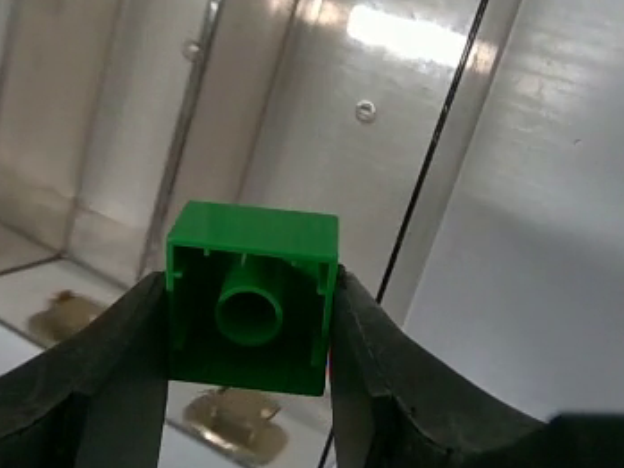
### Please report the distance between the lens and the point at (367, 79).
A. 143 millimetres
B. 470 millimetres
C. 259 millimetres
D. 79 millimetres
C

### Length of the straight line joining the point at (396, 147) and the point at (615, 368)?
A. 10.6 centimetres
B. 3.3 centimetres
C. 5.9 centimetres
A

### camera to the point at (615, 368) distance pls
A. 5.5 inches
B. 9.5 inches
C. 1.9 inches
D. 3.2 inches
B

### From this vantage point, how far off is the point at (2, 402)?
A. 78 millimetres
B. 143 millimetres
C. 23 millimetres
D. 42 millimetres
A

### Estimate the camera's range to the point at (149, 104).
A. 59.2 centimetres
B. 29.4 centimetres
B

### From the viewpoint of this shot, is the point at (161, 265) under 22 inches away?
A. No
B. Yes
B

